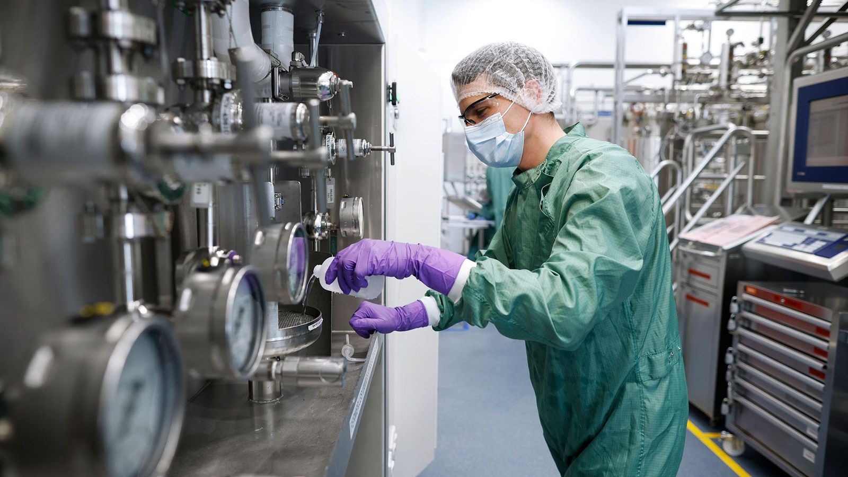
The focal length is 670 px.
The distance between the lens and pixel (45,249) is 68.1 centimeters.
The range from the camera to the purple nitrile glove at pixel (394,264) is 96.0 centimeters.
The camera is separated from the round gauge dial at pixel (221,321) by 60.5 centimeters.
Of the pair the paper document on cart and the blue surgical face mask, the one farther out is the paper document on cart.
